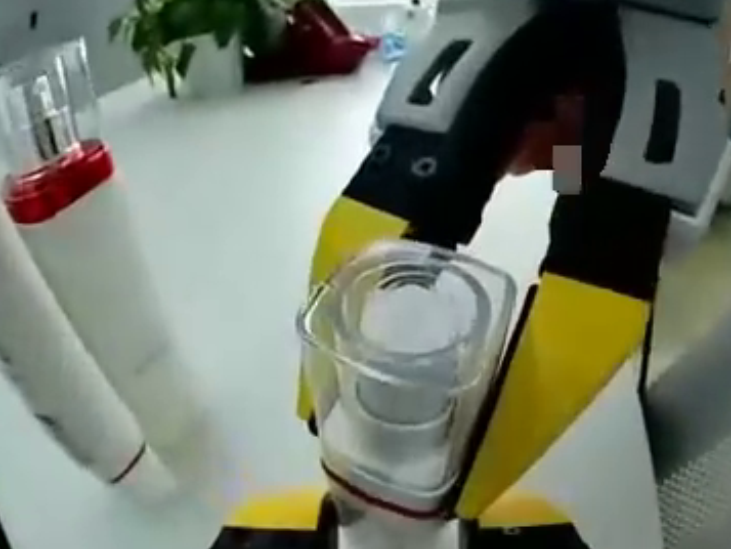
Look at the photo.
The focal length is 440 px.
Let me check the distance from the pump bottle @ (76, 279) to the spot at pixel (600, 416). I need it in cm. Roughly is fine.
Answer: Straight line: 22 centimetres.
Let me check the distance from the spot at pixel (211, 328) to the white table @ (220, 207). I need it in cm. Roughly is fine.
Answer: Straight line: 16 centimetres.
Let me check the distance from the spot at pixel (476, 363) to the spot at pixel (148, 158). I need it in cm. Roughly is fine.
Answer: Straight line: 55 centimetres.
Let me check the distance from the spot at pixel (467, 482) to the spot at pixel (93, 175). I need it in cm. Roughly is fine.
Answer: Straight line: 13 centimetres.
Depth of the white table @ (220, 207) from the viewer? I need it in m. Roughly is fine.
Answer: Maybe 0.36 metres.
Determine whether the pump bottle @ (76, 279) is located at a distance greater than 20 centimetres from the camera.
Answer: No.
